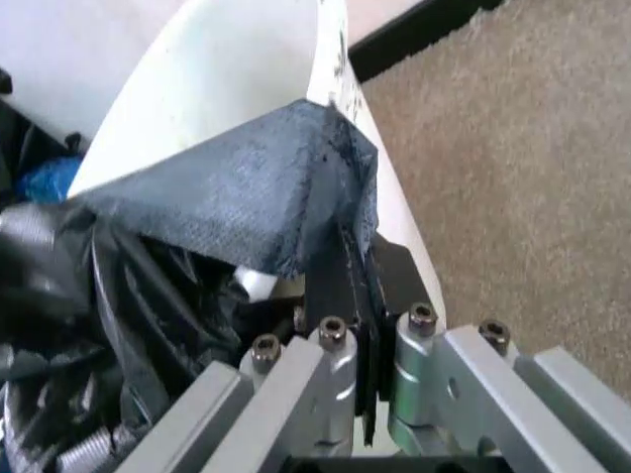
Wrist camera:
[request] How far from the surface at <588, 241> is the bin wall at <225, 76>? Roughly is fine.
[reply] 34 cm
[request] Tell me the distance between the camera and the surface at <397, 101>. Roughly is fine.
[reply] 48 cm
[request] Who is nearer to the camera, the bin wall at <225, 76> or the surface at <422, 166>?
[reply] the bin wall at <225, 76>
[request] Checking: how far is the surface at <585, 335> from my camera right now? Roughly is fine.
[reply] 27 cm
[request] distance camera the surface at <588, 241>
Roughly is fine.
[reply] 29 cm
